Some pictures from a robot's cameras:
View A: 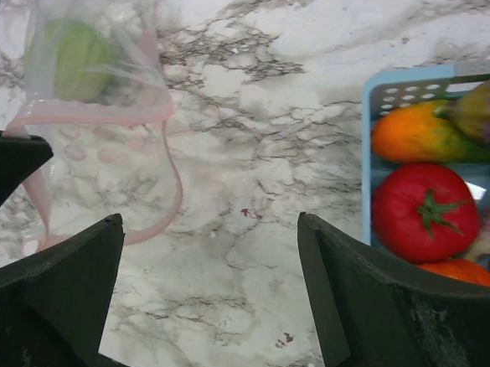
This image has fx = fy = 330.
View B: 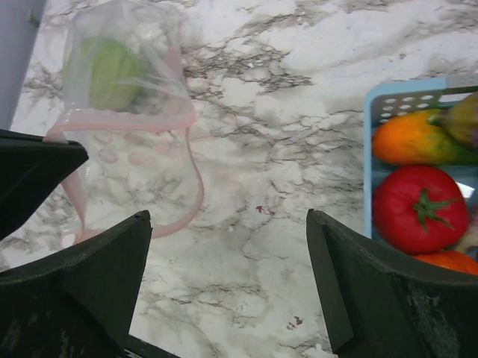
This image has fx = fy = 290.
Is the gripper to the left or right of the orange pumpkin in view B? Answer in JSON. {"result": "left"}
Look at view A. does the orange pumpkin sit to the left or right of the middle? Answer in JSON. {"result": "right"}
